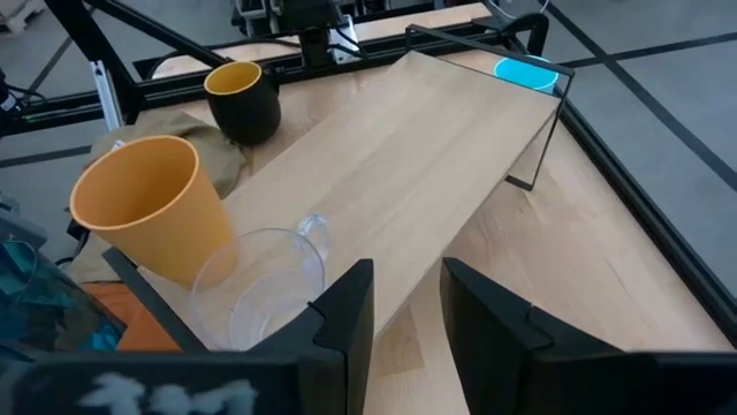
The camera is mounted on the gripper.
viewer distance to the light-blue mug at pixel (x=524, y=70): 529 millimetres.
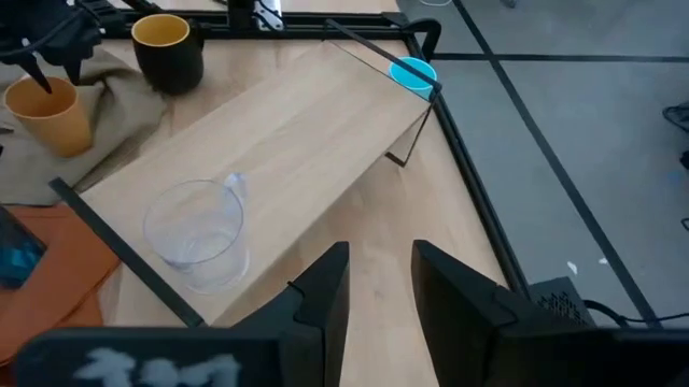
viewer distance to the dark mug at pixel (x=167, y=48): 548 millimetres.
